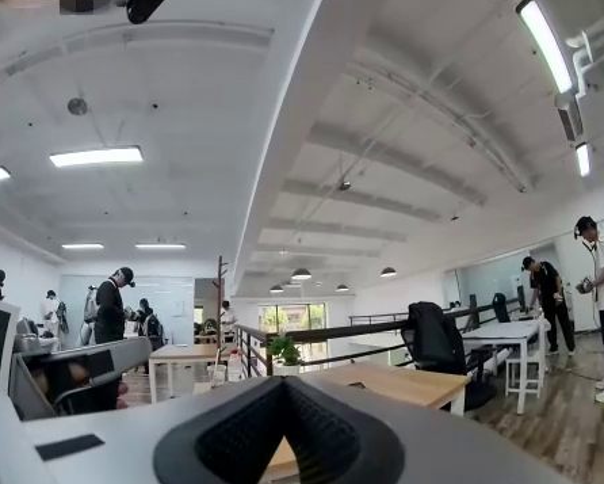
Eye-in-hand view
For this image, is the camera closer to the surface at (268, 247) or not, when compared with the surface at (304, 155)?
no

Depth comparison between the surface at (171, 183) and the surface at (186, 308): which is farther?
the surface at (186, 308)

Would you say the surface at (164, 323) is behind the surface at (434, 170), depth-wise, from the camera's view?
yes

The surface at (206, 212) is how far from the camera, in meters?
~4.75 metres

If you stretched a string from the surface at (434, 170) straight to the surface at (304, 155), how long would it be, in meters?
~2.62 metres

